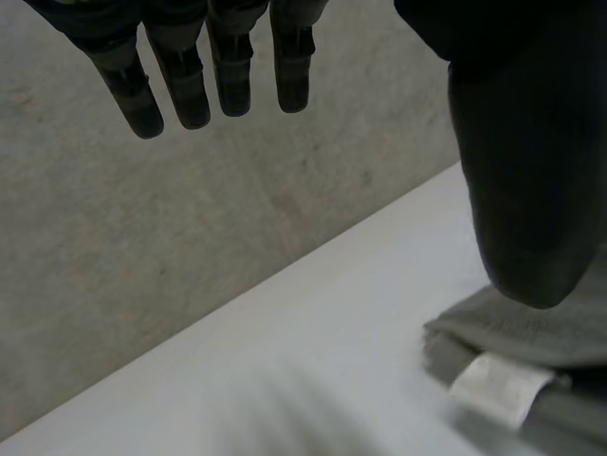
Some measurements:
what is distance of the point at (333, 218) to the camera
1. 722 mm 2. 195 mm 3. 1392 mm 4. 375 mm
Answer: 1
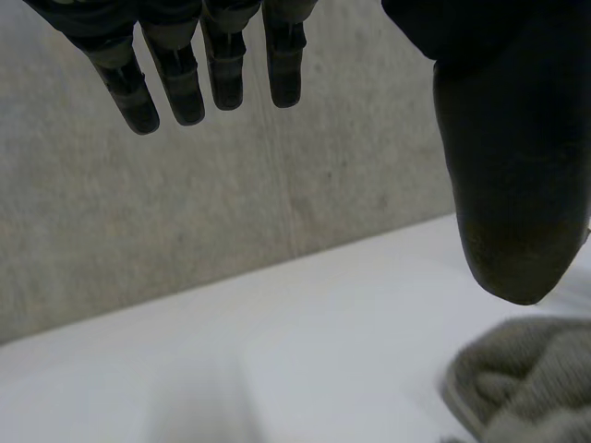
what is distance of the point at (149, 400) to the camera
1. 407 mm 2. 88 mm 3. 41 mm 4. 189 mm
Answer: 1
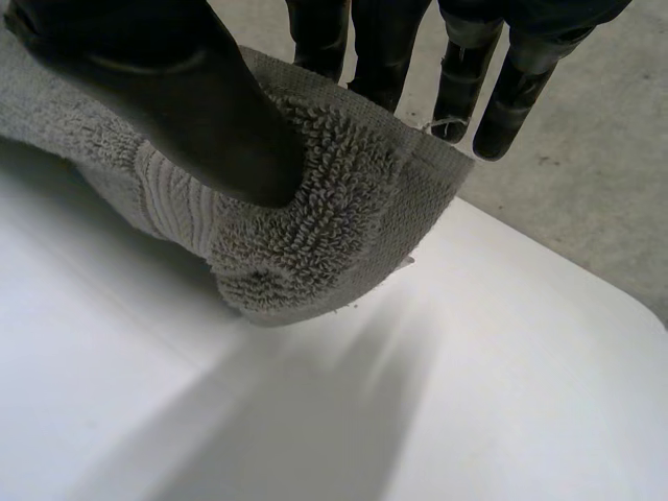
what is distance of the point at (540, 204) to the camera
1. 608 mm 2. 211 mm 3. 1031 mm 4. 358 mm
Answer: 1
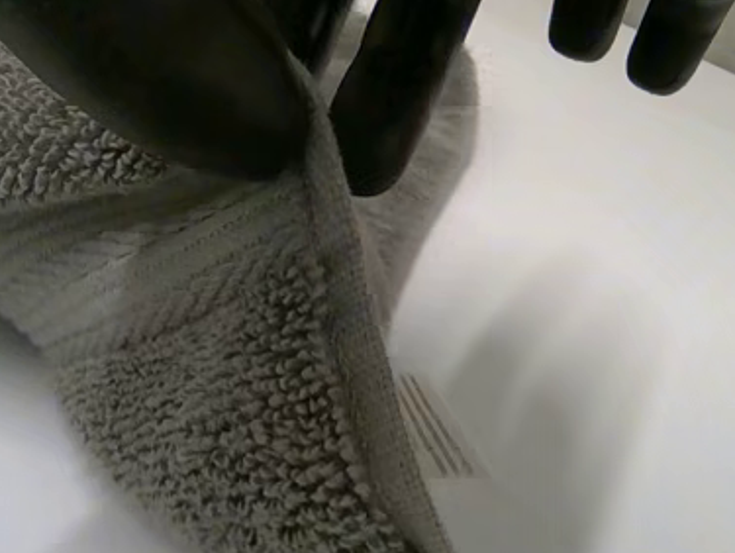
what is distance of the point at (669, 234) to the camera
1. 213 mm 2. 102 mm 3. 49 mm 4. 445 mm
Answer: 4
